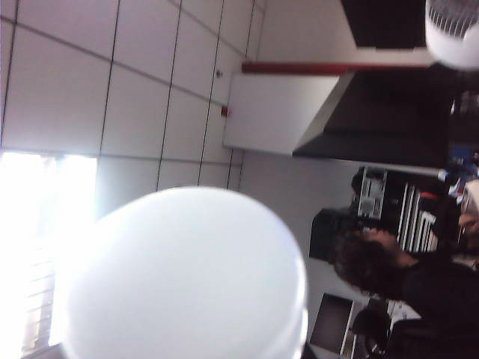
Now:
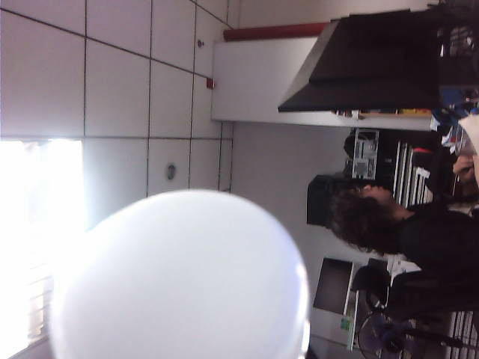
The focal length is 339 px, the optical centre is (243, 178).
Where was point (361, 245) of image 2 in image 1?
[363, 288]
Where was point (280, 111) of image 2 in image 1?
[294, 155]
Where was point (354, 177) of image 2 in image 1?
[360, 215]
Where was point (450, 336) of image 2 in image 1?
out of view
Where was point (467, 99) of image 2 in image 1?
[476, 156]
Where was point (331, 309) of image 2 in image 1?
[328, 346]
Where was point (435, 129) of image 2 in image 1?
[443, 178]
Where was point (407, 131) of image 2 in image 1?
[415, 175]
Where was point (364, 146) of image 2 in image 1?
[372, 185]
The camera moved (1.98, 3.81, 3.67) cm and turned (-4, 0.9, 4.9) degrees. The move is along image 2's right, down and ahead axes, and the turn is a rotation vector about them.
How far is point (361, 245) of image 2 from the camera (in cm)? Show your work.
In image 1: (363, 288)
Lens distortion: small
With the camera's turn undone = (363, 288) rotated by (4, -0.9, -4.9) degrees = (363, 252)
Parallax in y = 252 - 245 = 7 px, too small to triangulate
Estimated depth ≈ 144.9 cm
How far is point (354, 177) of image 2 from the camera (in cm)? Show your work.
In image 1: (360, 215)
Lens distortion: small
With the camera's turn undone = (360, 215) rotated by (4, -0.9, -4.9) degrees = (355, 181)
Parallax in y = 181 - 177 = 4 px, too small to triangulate
Estimated depth ≈ 326.5 cm
